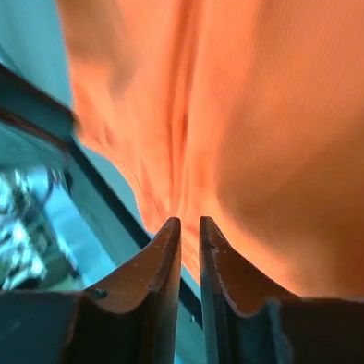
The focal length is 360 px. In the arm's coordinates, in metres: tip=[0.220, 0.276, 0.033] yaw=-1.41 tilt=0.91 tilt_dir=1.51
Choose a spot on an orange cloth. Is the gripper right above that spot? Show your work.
Orange cloth: pixel (319, 89)
Going straight down, the gripper lands at: (216, 208)
Error right in the picture: about 0.033 m
Error up in the picture: about 0.069 m
Picture right, in the arm's axes = (cos(yaw), sin(yaw)) = (cos(-1.41), sin(-1.41)) = (0.160, -0.987)
Picture up, in the arm's axes = (-sin(yaw), cos(yaw)) = (0.987, 0.160)
Move = error right * picture right + error up * picture up = 0.033 * (0.160, -0.987) + 0.069 * (0.987, 0.160) = (0.073, -0.022) m
Target = tip + move = (0.220, 0.276) + (0.073, -0.022) = (0.293, 0.254) m
Length of the move = sqrt(0.073^2 + (-0.022)^2) = 0.076 m
Lined up (within 0.02 m)? 0.076 >= 0.02, so no
